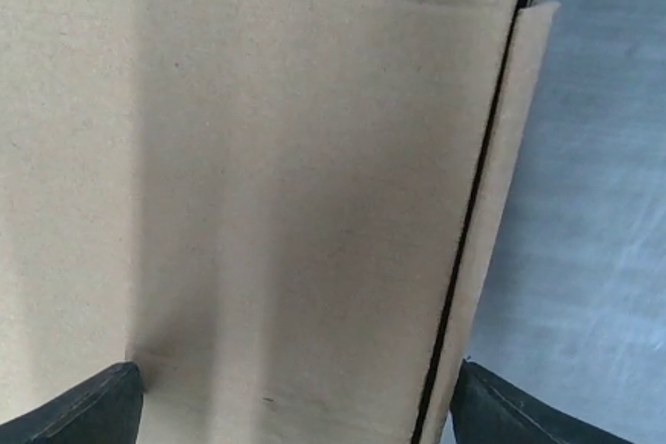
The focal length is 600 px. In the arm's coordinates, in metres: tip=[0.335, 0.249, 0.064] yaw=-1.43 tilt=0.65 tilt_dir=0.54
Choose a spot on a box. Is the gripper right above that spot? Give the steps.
Box: pixel (217, 165)
Spot straight below the gripper: (289, 370)
Offset right in the picture ~ -0.014 m
Offset up in the picture ~ 0.049 m
Picture right, in the arm's axes = (cos(yaw), sin(yaw)) = (cos(-1.43), sin(-1.43)) = (0.140, -0.990)
Picture up, in the arm's axes = (-sin(yaw), cos(yaw)) = (0.990, 0.140)
Move = offset right * picture right + offset up * picture up = -0.014 * (0.140, -0.990) + 0.049 * (0.990, 0.140) = (0.047, 0.021) m
Target = tip + move = (0.335, 0.249) + (0.047, 0.021) = (0.382, 0.270) m
Length of the move = sqrt(0.047**2 + 0.021**2) = 0.051 m
Lined up (within 0.02 m)? 0.051 >= 0.02, so no
